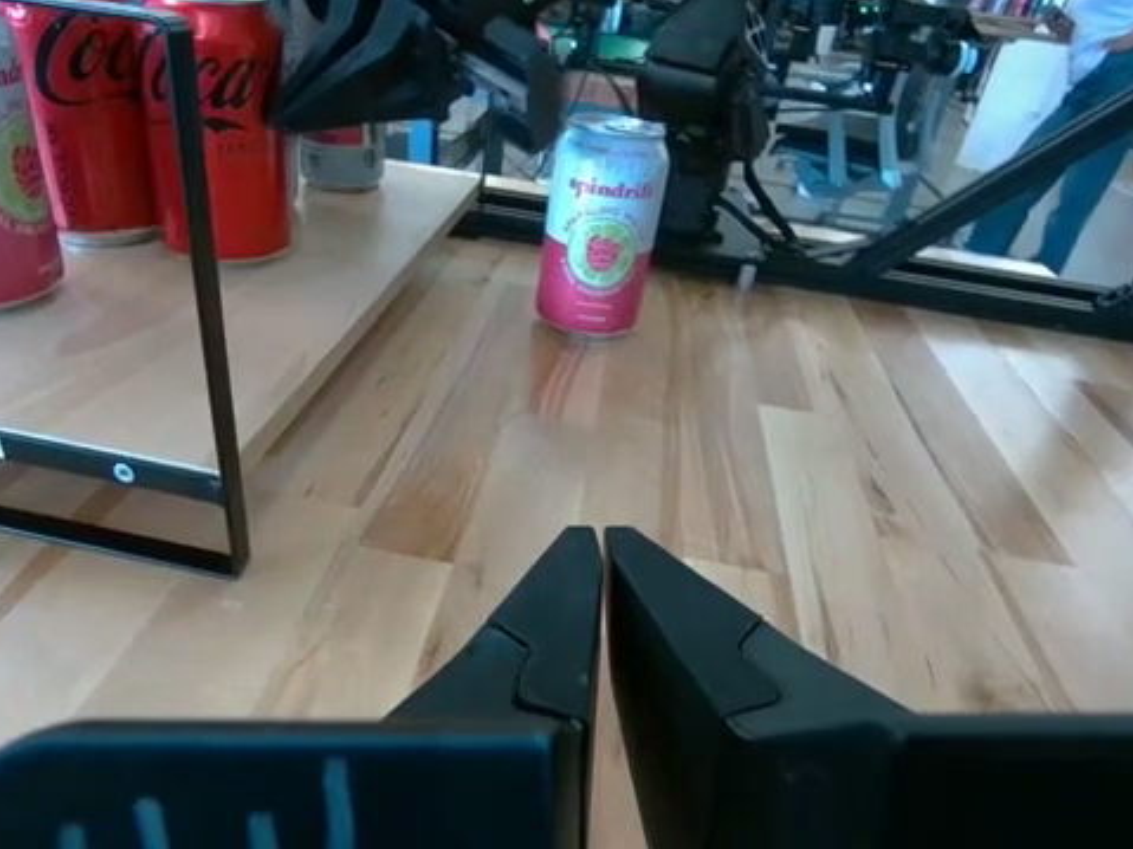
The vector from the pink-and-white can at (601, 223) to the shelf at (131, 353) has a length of 25 cm.
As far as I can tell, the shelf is 31 cm from the camera.
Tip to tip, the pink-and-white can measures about 12 cm.
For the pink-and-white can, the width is 7 cm.
